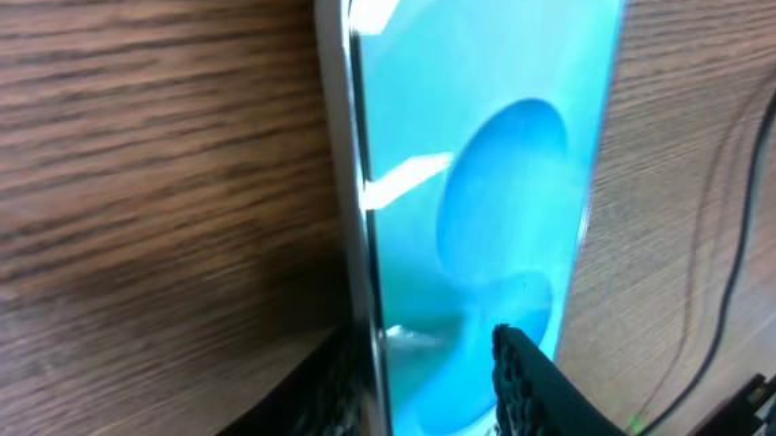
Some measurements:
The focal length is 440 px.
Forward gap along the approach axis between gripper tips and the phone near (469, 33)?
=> Only counting the approach direction, the phone near (469, 33) is forward of the fingertip plane by 0.3 in.
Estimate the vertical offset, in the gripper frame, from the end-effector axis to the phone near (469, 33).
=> The gripper's vertical error to the phone near (469, 33), expressed in its own frame, is 2.5 in up.
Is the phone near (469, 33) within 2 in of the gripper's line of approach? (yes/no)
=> No.
